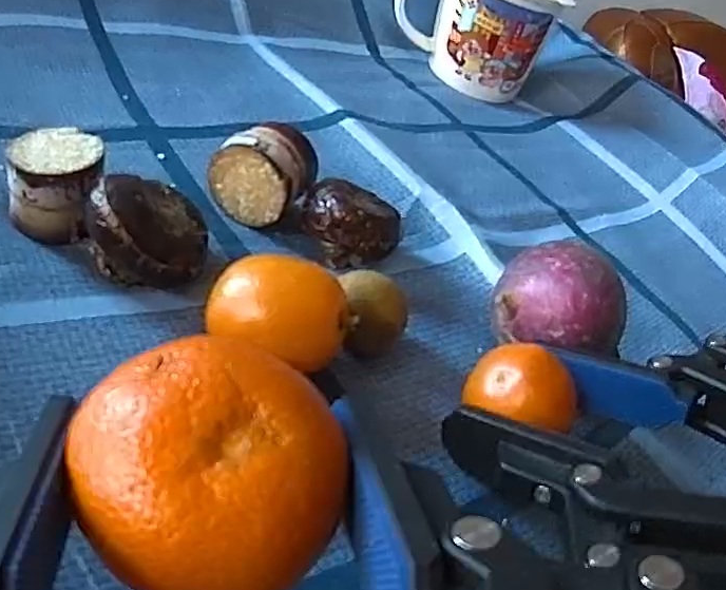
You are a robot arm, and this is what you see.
[request] i need the depth for the spot at 141,547
Tell me briefly.
[reply] The camera is 83mm from the spot at 141,547.
[request] Compute the norm of the vector from the spot at 533,416 to the spot at 193,532. Tell me briefly.
[reply] They're about 115mm apart.
[request] How far into the scene is the spot at 503,55, counting from the camera? Tell me briefly.
[reply] It's 430mm away.
[request] camera to the spot at 533,416 distance pls
Tell me briefly.
[reply] It's roughly 174mm from the lens.
[request] How far does the spot at 503,55 sit from the spot at 396,261? Tell me briefly.
[reply] Best guess: 249mm.
[request] Who is nearer to the camera, the spot at 345,548 or the spot at 193,532? Tell me briefly.
[reply] Pretty sure it's the spot at 193,532.
[request] Report the point-to-point distance between the spot at 141,547 and the spot at 639,340. Tell me briefly.
[reply] It's about 258mm.
